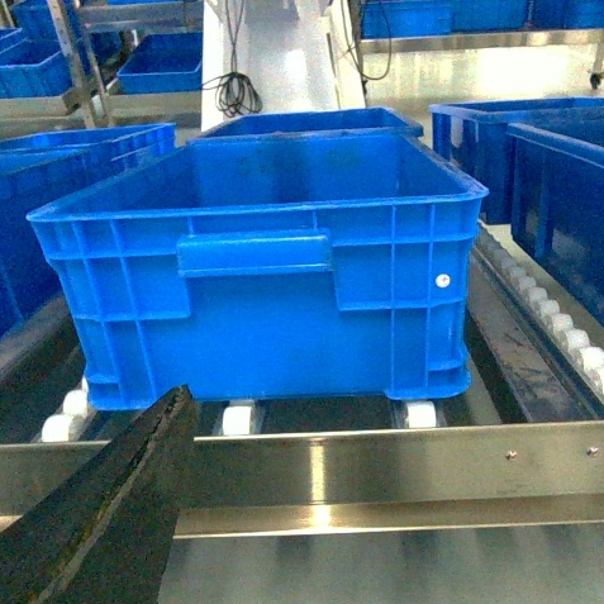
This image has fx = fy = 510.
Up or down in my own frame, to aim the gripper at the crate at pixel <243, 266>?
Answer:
down
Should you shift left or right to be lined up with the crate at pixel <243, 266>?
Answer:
left
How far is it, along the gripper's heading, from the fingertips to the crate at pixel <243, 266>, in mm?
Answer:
approximately 234 millimetres
